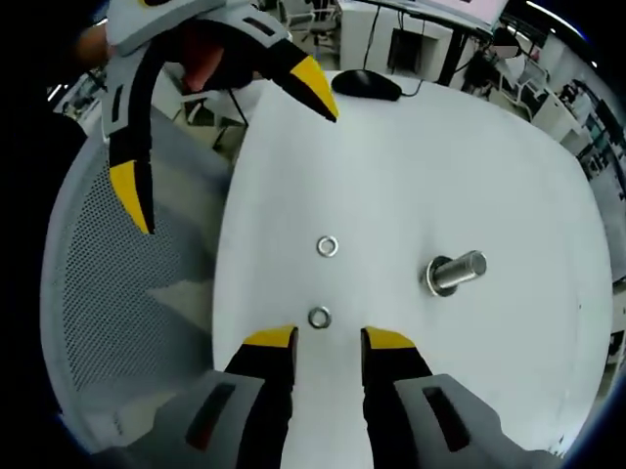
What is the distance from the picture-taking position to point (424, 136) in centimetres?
23.0

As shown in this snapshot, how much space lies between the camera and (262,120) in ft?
0.827

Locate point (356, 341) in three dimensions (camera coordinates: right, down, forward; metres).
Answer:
(0.030, 0.085, 0.155)

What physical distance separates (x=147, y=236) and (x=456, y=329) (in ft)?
0.954

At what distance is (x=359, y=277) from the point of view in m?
0.174

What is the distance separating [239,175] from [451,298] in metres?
0.259

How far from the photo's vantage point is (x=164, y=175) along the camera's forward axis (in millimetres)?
149

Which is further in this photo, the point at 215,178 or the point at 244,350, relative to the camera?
the point at 215,178

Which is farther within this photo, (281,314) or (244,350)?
(281,314)

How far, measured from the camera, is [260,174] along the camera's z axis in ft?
0.711

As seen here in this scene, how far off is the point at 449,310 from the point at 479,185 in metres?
0.166

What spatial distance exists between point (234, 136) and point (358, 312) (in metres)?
1.373

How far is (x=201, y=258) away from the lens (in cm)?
19.3

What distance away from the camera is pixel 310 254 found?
18.3 cm

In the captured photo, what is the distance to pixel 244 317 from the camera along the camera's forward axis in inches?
6.54

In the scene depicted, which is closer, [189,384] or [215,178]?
[189,384]

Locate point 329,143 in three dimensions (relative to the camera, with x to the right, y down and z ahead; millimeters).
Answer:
(10, -114, 228)

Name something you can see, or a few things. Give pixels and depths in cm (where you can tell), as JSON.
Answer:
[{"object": "mesh chair", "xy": [127, 293]}, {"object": "bolt", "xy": [455, 271], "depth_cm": 12.3}]
